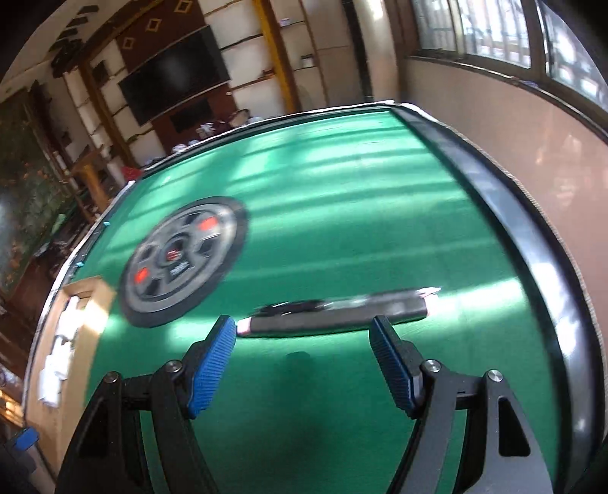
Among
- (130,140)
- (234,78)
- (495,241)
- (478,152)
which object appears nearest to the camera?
(495,241)

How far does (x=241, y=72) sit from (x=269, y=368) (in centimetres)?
249.3

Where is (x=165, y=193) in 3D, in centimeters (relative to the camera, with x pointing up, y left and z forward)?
(14.1, 31.2, 45.0)

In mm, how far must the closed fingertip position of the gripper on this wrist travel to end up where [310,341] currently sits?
46

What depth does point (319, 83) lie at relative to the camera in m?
1.727

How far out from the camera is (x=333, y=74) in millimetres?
1629

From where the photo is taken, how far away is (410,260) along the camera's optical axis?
0.625ft

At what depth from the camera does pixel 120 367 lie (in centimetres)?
18.1

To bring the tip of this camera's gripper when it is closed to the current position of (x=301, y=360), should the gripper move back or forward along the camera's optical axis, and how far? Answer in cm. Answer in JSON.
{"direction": "forward", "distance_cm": 2.8}

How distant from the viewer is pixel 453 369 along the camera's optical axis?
12.2 cm

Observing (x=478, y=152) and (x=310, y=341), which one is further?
(x=478, y=152)

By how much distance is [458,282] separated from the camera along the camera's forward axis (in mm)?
163

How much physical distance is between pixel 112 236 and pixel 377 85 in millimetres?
1976

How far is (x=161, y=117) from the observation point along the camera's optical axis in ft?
6.381

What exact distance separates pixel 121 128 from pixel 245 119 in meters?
1.694

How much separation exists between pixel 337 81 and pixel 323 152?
1.940 meters

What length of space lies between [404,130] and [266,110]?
215.9cm

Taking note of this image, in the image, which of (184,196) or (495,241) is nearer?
(495,241)

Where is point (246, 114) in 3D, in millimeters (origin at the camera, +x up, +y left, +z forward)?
(1440, 575, 2011)

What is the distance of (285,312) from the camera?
0.173m

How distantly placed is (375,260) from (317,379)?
113mm

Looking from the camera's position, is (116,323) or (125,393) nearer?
(125,393)

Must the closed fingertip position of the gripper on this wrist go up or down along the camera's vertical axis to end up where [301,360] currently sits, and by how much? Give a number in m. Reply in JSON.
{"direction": "down", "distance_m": 0.039}

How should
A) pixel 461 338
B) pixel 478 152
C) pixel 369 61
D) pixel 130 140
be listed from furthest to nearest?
pixel 130 140 → pixel 369 61 → pixel 478 152 → pixel 461 338

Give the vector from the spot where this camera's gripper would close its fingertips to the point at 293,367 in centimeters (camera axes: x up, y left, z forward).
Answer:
(-4.4, 0.8, 2.6)

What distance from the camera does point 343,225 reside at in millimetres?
240

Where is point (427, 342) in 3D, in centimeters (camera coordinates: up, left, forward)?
(-6.2, -8.8, 14.1)
